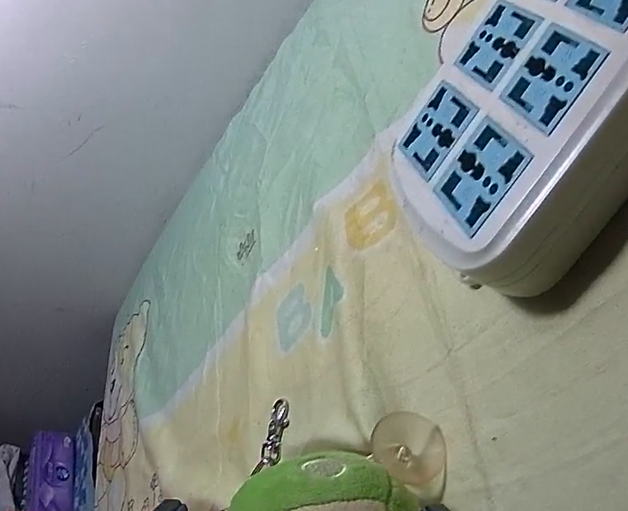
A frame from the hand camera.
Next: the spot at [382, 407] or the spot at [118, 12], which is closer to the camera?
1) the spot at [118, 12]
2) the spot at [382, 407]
2)
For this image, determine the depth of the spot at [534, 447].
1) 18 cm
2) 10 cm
1)
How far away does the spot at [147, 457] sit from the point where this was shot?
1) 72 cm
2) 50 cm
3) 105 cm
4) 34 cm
2)
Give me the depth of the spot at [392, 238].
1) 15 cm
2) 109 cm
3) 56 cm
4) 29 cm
4)
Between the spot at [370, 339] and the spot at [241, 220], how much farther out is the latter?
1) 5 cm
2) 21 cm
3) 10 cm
2)
